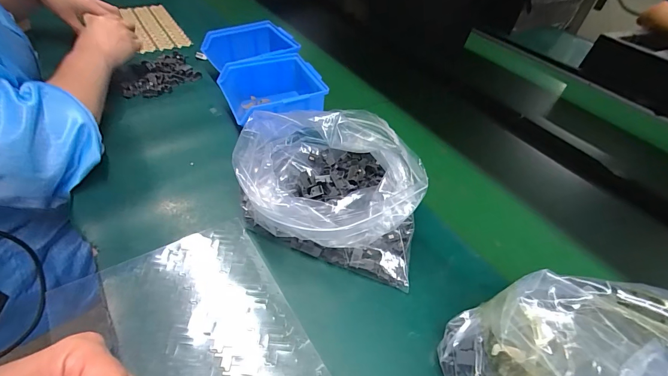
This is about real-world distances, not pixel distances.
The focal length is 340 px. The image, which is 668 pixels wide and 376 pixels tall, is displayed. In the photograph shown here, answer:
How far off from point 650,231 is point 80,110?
0.765 metres

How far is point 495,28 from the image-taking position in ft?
2.939

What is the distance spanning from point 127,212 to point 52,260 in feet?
0.924

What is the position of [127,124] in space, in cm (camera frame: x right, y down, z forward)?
(-29.7, -9.2, 48.5)

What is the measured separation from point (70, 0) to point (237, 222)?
0.545 m

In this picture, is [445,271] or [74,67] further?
[74,67]

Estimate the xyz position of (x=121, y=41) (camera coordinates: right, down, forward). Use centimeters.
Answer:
(-31.5, -21.7, 50.0)

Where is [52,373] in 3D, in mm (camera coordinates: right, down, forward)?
(-137, 90, 164)

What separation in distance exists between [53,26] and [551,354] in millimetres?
839

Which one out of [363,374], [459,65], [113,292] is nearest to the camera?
[363,374]

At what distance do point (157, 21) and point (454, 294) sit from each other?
79.1 centimetres

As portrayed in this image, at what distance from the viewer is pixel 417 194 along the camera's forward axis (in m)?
0.312

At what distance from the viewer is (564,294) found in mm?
237

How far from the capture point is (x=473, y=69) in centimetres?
79.2

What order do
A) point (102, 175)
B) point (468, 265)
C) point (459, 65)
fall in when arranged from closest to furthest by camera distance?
point (468, 265), point (102, 175), point (459, 65)

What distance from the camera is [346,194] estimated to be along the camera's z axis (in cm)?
36.2

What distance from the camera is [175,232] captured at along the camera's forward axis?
364 mm

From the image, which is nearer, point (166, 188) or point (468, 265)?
point (468, 265)

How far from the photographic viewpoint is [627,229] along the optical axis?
0.502m

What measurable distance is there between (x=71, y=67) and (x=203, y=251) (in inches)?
13.32

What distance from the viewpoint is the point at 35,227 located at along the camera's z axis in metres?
0.509

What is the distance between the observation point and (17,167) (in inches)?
13.19
